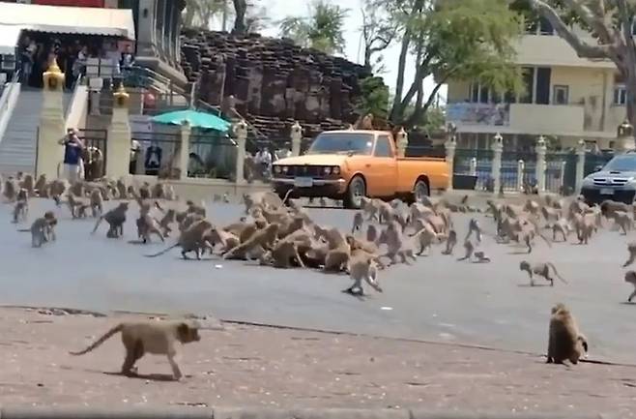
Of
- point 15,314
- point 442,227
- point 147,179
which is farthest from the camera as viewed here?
point 147,179

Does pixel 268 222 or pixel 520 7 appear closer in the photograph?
pixel 268 222

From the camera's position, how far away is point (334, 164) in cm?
2745

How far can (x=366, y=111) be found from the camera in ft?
218

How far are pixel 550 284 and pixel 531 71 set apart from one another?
50.6 m

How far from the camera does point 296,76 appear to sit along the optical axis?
210ft

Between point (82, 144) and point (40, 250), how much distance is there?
616 inches

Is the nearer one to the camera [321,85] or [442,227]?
[442,227]

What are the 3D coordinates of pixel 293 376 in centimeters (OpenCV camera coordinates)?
(-16, 110, 918)

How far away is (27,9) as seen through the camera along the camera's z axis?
4269 cm

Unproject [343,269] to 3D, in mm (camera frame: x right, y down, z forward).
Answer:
(270, 632, 14773)

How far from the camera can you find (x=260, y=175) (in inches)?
1490

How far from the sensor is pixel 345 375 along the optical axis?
9297 millimetres

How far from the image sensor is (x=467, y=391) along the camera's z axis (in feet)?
29.0

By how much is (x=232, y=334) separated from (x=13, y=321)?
176 centimetres

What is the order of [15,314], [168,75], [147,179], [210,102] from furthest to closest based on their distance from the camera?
[210,102] > [168,75] > [147,179] > [15,314]

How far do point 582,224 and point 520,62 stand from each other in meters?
43.7

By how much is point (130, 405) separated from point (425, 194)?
76.1 ft

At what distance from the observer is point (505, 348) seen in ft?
35.9

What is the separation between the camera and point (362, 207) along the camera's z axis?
23.8 metres

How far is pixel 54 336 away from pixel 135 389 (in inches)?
95.6

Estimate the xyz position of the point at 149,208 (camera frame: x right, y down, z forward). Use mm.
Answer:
(-2257, -13, 18750)

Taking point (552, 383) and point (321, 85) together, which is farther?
point (321, 85)
